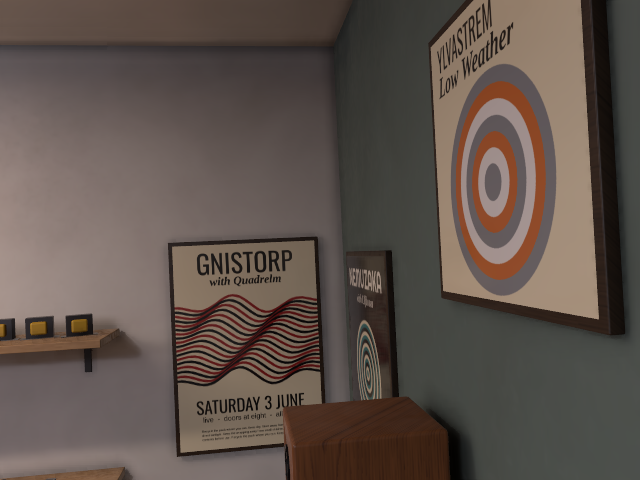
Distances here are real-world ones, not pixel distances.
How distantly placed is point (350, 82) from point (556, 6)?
1.017 meters

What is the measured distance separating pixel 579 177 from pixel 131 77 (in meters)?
1.462

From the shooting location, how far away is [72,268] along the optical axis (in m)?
1.598

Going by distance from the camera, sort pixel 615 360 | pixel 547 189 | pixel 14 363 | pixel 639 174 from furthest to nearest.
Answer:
1. pixel 14 363
2. pixel 547 189
3. pixel 615 360
4. pixel 639 174

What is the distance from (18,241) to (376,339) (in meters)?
1.066

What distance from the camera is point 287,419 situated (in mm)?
856

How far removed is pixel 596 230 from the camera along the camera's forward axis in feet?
1.492

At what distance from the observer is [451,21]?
29.06 inches

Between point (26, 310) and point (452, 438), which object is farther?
point (26, 310)

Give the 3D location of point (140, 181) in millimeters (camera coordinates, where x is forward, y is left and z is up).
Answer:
(1630, 529, 172)

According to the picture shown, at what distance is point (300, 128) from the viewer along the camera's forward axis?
1699mm

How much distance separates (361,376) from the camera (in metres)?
1.432

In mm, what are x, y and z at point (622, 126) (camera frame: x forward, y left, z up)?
(440, -241, 90)

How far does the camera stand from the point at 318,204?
1.701 m

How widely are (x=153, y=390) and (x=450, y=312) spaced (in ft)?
3.596

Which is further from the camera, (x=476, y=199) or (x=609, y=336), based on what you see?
(x=476, y=199)

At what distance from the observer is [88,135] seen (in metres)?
1.614

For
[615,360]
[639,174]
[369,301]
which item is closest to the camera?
[639,174]

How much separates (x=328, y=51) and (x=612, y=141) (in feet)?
4.533

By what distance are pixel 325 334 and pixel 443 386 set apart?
0.841m

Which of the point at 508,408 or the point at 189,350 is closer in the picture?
the point at 508,408

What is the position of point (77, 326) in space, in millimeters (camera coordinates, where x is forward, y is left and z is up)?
(1464, 641, -229)

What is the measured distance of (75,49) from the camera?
1.615 meters
